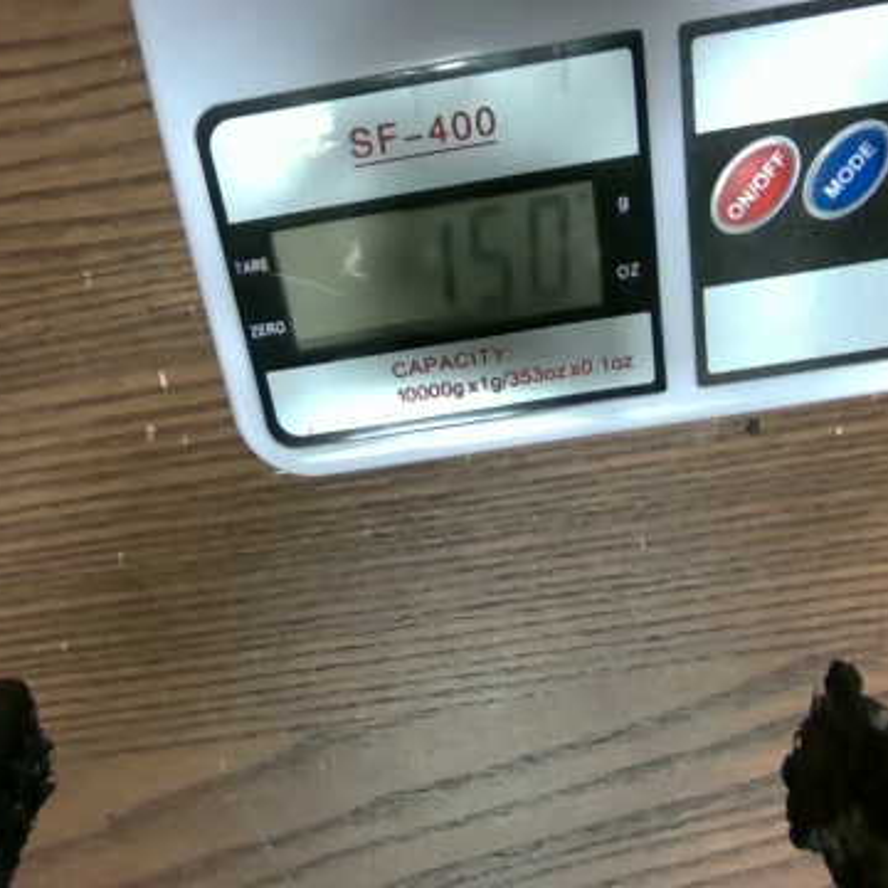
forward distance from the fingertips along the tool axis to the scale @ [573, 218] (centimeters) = 5.9
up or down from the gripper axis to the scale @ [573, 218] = up
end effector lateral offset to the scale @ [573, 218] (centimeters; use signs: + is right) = +2.2
